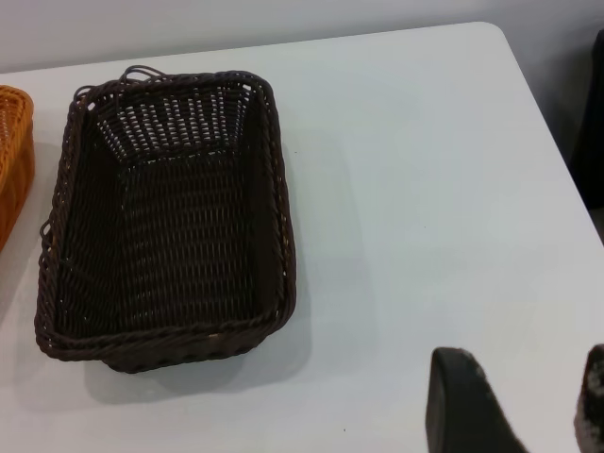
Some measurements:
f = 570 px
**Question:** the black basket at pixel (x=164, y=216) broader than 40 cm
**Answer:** No.

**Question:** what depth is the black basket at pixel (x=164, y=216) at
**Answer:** Around 59 cm.

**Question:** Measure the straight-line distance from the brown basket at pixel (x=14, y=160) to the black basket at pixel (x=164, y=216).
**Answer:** Around 15 cm.

